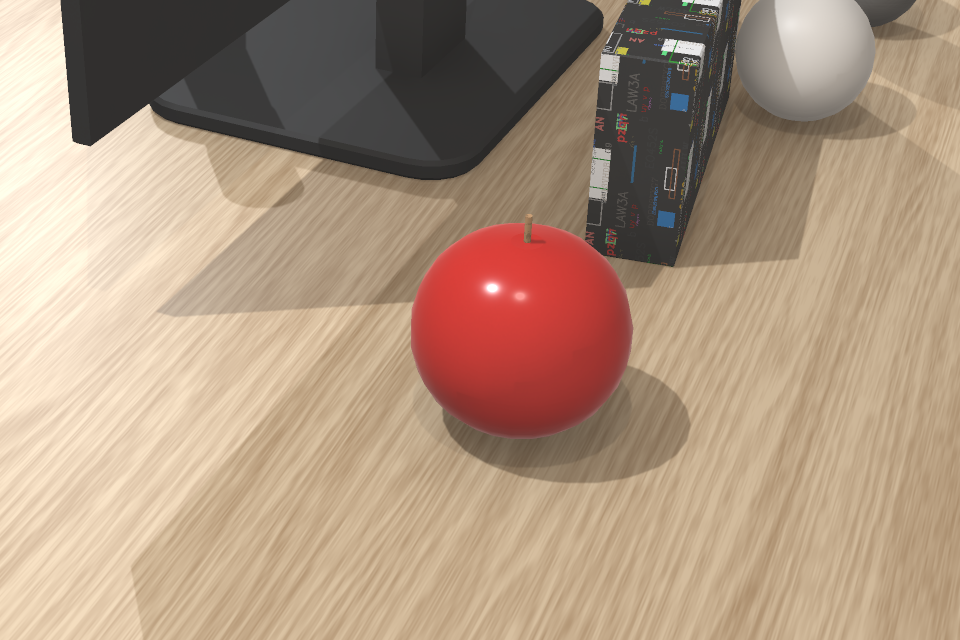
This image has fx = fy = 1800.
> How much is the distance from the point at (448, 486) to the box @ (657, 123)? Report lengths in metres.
0.189 m.
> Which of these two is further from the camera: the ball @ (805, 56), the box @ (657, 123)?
The ball.
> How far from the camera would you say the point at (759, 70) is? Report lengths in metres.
0.851 m.
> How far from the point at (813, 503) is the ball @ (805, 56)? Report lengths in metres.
0.286 m.
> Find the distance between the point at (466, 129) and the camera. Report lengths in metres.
0.836 m.
